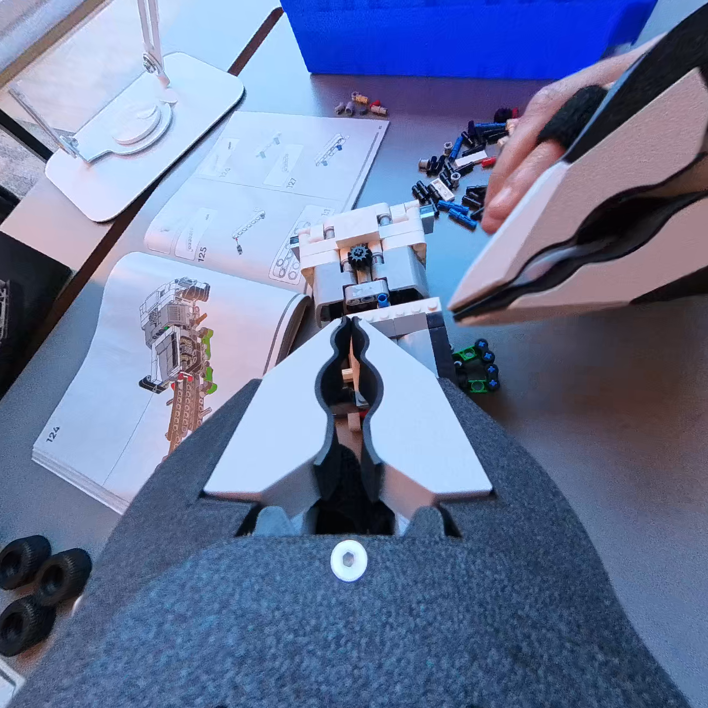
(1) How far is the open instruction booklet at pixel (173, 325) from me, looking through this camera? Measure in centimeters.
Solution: 23.3 cm
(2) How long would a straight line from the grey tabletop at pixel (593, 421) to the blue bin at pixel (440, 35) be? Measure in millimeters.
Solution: 324 mm
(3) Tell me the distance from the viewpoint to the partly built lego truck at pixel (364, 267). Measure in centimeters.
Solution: 15.9 cm
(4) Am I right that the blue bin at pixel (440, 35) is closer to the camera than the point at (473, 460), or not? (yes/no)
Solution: no
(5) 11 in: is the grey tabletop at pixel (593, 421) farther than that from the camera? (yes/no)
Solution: no
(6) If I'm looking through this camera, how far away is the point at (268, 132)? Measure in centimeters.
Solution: 30.1 cm
